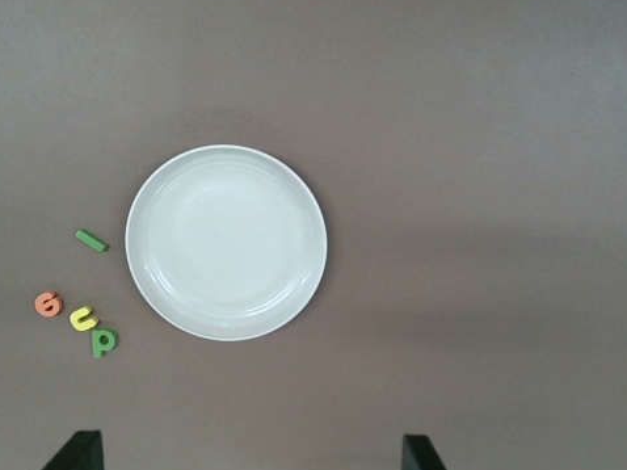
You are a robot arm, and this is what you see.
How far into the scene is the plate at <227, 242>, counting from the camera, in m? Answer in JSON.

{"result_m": 0.520}

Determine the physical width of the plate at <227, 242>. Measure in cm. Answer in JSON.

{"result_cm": 19.6}

